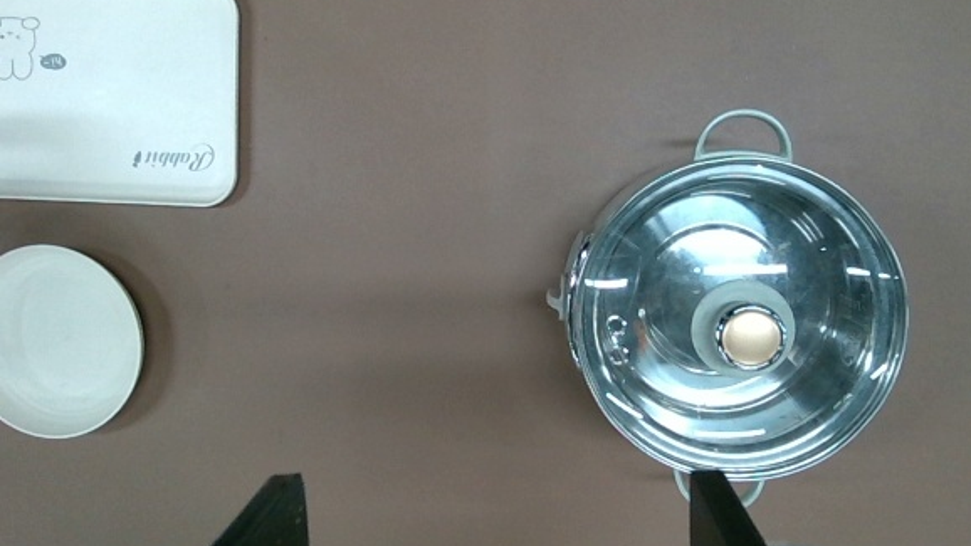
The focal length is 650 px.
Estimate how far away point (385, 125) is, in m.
0.626
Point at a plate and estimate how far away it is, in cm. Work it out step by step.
Position in the image: (73, 348)
Endpoints: (72, 251), (72, 435)
Size in the image = 435 - 251 = 184 px
Physical size ≈ 19.2 cm
Depth = focal length * physical size / size in the image = 650 * 19.2 / 184 = 67.8 cm
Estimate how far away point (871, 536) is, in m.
0.606
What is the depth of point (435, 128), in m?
0.622
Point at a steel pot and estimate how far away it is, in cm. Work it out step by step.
Position in the image: (729, 303)
Endpoints: (620, 196), (854, 435)
Size in the image = sqrt((854 - 620)^2 + (435 - 196)^2) = 334 px
Physical size ≈ 24.4 cm
Depth = focal length * physical size / size in the image = 650 * 24.4 / 334 = 47.5 cm
